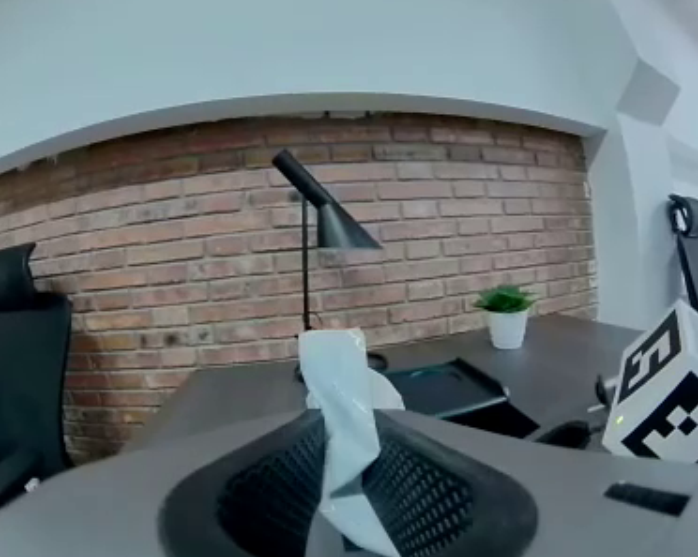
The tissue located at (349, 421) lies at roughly 10.3 centimetres from the camera.
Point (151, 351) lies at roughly 71.8 centimetres from the camera.
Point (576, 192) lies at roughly 91.7 centimetres from the camera.
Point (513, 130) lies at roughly 85.7 centimetres from the camera.
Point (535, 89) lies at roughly 71.1 centimetres from the camera.
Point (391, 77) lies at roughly 63.8 centimetres from the camera.
